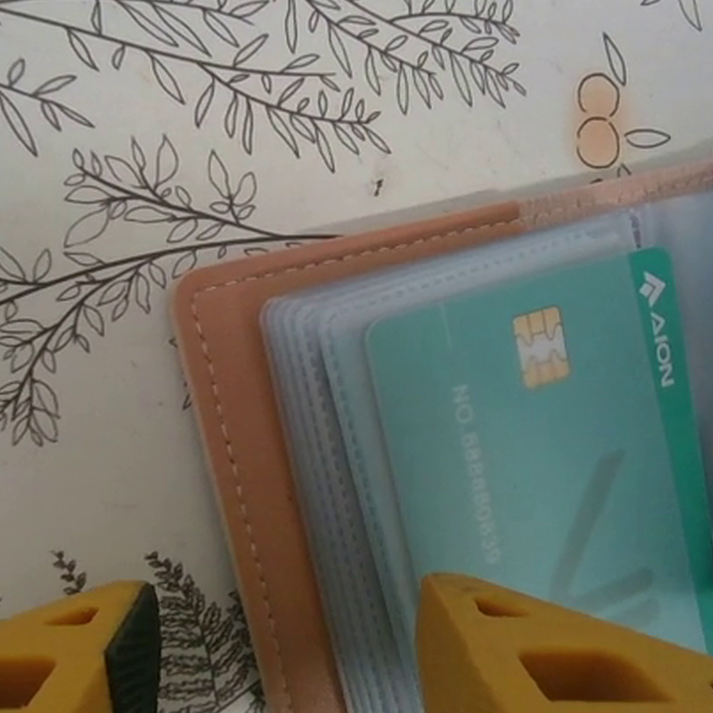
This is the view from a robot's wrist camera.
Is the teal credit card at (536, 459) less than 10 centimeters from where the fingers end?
Yes.
